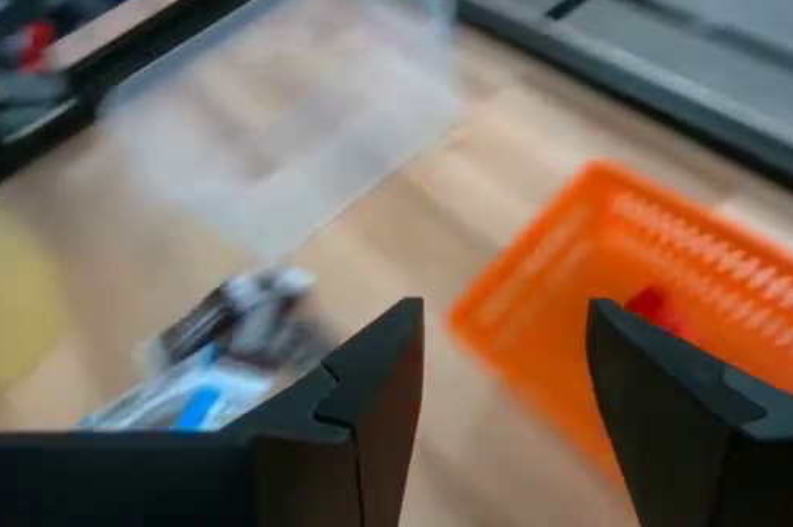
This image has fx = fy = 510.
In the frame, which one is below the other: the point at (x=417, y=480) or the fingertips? The point at (x=417, y=480).
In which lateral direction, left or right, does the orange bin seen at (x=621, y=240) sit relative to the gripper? Right.
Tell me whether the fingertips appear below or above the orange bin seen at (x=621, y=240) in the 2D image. Below.
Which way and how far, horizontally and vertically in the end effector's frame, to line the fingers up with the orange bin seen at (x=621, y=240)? Right: 0.070 m / down: 0.039 m.
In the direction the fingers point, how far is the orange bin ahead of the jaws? Approximately 0.158 m.
